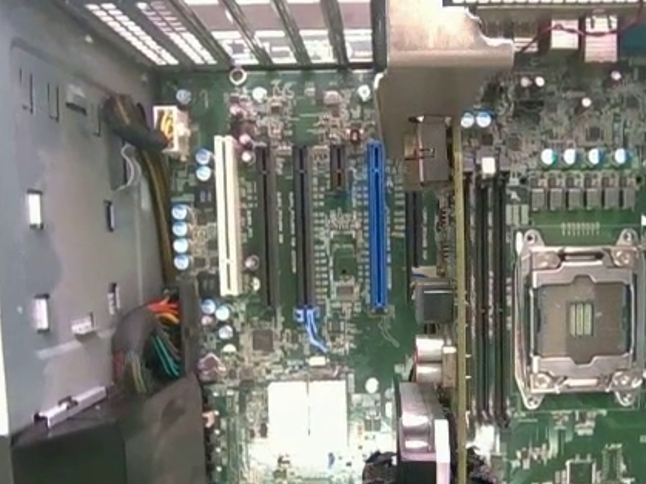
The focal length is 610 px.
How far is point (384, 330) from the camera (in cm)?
34.9
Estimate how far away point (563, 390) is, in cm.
35.0
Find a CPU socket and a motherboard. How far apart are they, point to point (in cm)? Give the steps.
CPU socket: at (578, 316), depth ≈ 34.9 cm
Motherboard: at (595, 173), depth ≈ 34.4 cm
Gap in the image plane ≈ 8.2 cm
Depth gap = 34.9 - 34.4 = 0.5 cm
Straight-line distance = √(gap in the image plane² + depth gap²) = √(8.2² + 0.5²) = 8.2 cm
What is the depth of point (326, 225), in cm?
34.3
